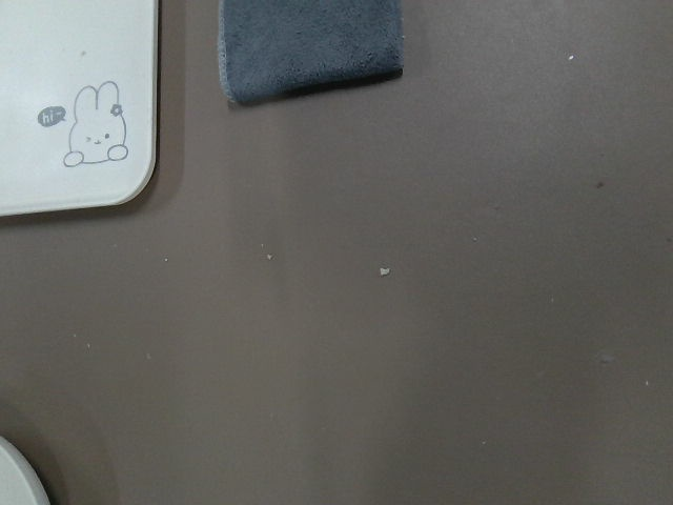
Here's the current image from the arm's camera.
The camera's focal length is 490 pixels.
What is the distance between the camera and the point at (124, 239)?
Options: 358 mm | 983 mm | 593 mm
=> 358 mm
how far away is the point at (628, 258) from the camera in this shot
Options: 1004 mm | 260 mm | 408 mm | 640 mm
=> 260 mm
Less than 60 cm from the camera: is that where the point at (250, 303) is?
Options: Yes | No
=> Yes
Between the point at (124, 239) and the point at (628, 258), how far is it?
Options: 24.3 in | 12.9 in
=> 12.9 in
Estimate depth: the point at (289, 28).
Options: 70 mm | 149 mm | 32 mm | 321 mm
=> 321 mm
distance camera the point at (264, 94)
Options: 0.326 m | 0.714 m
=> 0.326 m
